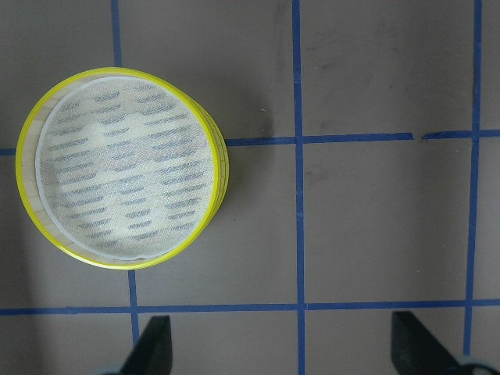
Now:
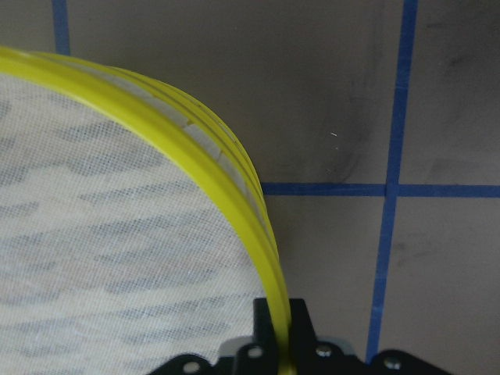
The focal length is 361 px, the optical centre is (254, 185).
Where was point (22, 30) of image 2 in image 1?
[89, 66]
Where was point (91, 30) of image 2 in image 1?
[127, 63]
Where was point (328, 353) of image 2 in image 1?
on the gripper
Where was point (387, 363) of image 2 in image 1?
on the gripper
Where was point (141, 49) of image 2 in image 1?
[155, 72]
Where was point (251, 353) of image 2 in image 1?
on the gripper
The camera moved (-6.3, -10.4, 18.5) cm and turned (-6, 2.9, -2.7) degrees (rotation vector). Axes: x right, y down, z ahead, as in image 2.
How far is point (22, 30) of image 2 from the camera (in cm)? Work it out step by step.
Match in image 1: (89, 66)
Lens distortion: small
Without the rotation = (89, 66) rotated by (6, -2.9, 2.7) degrees = (66, 10)
Shift in x = 66 − 22 = 44 px
Pixels from centre = 66 − 254 = -188 px
Depth = (focal length × move right − pixels from centre × move ahead) / shift = (361 × (-6.3) − (-188) × 18.5) / 44 = (-2274.3 − (-3478)) / 44 = 1203.7 / 44 = 27.4 cm
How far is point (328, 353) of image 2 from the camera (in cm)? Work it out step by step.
Match in image 1: it moves with the camera, so can't triangulate
Depth ≈ 11.1 cm
